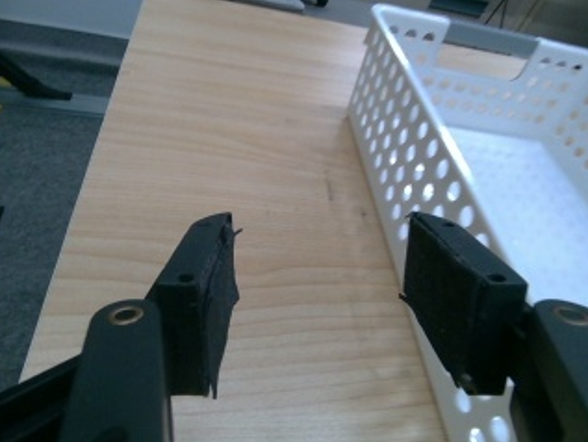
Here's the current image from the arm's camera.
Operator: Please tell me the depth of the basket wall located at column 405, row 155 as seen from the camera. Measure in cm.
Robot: Close to 22.1 centimetres.
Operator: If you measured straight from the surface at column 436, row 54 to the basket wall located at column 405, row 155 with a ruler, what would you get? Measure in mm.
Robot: My estimate is 134 millimetres.
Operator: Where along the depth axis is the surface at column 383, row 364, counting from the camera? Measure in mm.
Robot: Maybe 190 millimetres.
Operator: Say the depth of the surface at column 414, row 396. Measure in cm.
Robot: The depth is 18.4 centimetres.
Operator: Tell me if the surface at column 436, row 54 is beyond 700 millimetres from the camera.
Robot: No.
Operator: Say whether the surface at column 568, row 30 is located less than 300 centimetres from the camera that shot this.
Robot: Yes.
